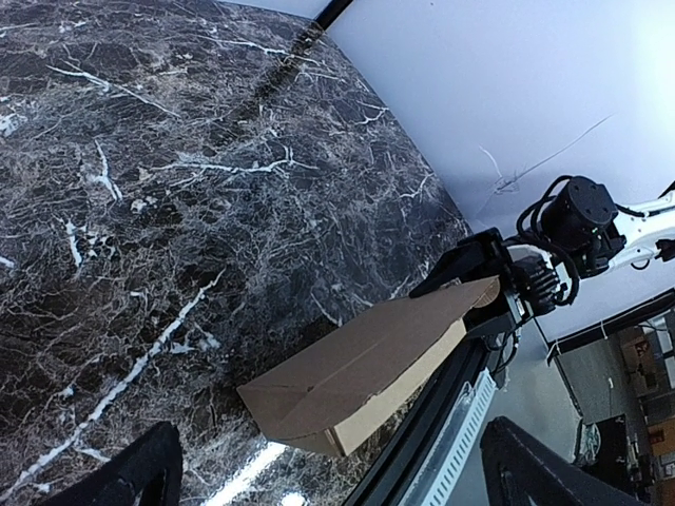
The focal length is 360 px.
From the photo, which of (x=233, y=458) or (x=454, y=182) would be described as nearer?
(x=233, y=458)

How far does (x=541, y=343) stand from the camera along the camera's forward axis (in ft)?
2.455

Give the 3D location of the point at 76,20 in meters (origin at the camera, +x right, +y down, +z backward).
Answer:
(-0.317, -0.294, -0.310)

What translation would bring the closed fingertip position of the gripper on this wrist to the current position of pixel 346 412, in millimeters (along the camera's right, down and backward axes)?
(7, 31, -90)

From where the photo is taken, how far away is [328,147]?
20.37 inches

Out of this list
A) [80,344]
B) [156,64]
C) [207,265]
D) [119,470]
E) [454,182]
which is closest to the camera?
[119,470]

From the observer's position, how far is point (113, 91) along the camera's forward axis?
315mm

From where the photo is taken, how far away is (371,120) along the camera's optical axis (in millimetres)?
659

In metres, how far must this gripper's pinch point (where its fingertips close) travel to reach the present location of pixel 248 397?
0.187

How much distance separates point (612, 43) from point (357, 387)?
793 millimetres

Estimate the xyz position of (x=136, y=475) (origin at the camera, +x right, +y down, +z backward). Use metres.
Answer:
(-0.045, 0.052, -0.065)

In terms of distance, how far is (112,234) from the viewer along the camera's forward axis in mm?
262

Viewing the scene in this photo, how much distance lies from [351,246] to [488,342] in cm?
30.8

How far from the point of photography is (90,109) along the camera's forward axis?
28.9 cm

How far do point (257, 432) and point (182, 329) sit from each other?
0.105 metres

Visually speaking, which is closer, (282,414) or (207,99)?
(282,414)

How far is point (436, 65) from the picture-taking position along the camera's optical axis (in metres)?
0.720

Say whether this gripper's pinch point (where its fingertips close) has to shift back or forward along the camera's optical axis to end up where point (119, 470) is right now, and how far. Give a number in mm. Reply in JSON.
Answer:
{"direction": "back", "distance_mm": 30}

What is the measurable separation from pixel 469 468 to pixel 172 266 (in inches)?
17.42

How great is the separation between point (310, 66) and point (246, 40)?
139 millimetres

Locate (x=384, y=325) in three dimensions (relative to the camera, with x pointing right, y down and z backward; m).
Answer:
(0.045, 0.057, -0.286)

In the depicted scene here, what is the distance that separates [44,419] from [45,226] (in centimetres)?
14.6

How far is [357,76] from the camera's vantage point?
2.388 feet

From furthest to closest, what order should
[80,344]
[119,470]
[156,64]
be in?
[156,64] > [80,344] > [119,470]

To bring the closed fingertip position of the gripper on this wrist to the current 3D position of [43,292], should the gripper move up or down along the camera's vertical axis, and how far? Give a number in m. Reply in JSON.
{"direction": "up", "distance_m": 0.026}

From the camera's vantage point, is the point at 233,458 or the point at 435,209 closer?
the point at 233,458

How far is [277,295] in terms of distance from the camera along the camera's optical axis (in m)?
0.347
